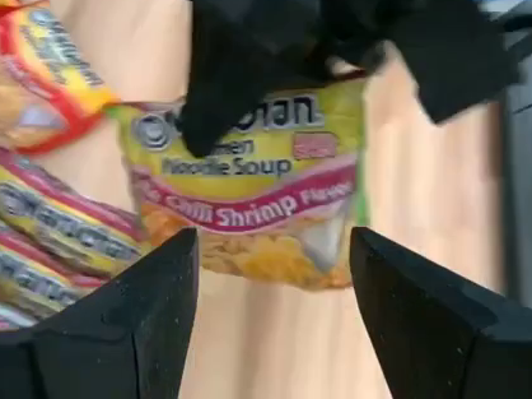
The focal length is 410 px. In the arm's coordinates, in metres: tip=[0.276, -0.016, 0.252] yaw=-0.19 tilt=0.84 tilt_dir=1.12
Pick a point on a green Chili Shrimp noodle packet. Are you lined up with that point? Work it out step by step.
Green Chili Shrimp noodle packet: at (250, 182)
Going straight down, the gripper lands at: (163, 327)
Offset right in the image ≈ 0.012 m
Offset up in the image ≈ 0.046 m
Image right, in the arm's axes = (cos(yaw), sin(yaw)) = (cos(-0.19), sin(-0.19)) = (0.982, -0.189)
Image up, in the arm's axes = (-sin(yaw), cos(yaw)) = (0.189, 0.982)
Move = offset right × image right + offset up × image up = 0.012 × (0.982, -0.189) + 0.046 × (0.189, 0.982) = (0.020, 0.043) m
Goal = tip + move = (0.276, -0.016) + (0.020, 0.043) = (0.296, 0.027) m
Length of the move = √(0.020² + 0.043²) = 0.047 m
Lined up (within 0.02 m)? 0.047 ≥ 0.02, so no
